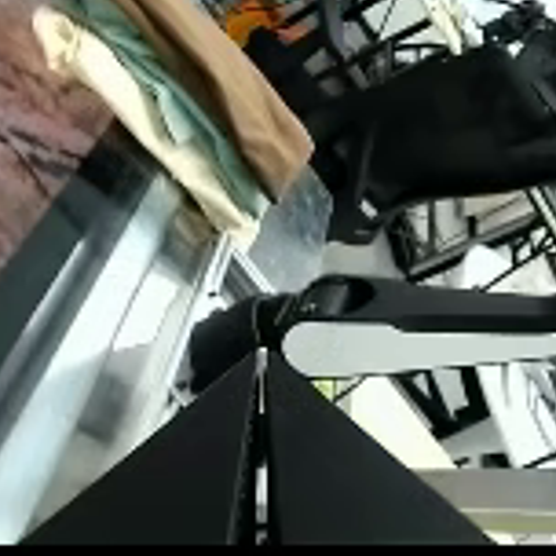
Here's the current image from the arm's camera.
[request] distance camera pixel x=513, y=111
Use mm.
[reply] approx. 1852 mm
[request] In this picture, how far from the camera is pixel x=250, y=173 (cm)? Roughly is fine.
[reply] approx. 95 cm
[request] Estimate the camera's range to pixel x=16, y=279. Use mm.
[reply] approx. 656 mm
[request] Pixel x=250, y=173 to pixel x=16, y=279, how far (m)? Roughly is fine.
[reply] approx. 0.35 m
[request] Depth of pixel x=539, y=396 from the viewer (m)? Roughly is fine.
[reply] approx. 1.83 m
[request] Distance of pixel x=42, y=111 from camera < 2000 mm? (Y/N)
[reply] Y
